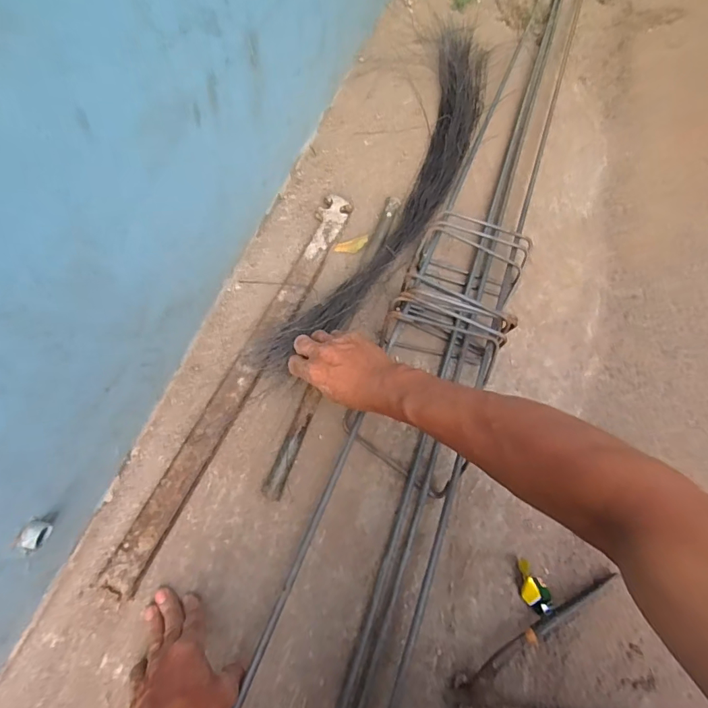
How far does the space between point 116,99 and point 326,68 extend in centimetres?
53.3

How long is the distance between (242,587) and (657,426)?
55.5 cm

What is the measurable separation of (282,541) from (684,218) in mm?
829

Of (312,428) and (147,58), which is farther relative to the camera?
(312,428)

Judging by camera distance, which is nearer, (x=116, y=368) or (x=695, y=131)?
(x=116, y=368)

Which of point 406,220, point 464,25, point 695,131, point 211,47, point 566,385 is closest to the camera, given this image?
point 211,47

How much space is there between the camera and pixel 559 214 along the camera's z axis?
777mm

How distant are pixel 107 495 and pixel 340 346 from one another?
0.307m

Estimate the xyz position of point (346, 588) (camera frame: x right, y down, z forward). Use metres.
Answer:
(-0.008, 0.256, 0.490)

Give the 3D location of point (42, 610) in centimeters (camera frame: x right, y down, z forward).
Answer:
(-30.7, 25.2, 44.2)

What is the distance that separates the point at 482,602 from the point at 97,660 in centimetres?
39.6

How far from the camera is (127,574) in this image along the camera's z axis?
454mm

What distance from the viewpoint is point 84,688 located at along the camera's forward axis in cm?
42.6

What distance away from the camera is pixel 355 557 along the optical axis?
505 mm

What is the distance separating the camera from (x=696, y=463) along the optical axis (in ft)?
1.885

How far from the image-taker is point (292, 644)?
461 mm

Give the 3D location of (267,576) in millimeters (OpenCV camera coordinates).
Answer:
(-94, 241, 486)

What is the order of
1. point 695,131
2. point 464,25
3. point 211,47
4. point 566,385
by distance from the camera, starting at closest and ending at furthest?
point 211,47
point 566,385
point 695,131
point 464,25

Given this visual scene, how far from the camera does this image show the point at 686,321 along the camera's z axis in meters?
0.674

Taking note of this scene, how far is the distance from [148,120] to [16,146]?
13.1 cm

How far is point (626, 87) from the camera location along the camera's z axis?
0.935m

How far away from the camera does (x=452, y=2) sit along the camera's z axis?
1037 mm

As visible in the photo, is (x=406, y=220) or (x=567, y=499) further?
(x=406, y=220)
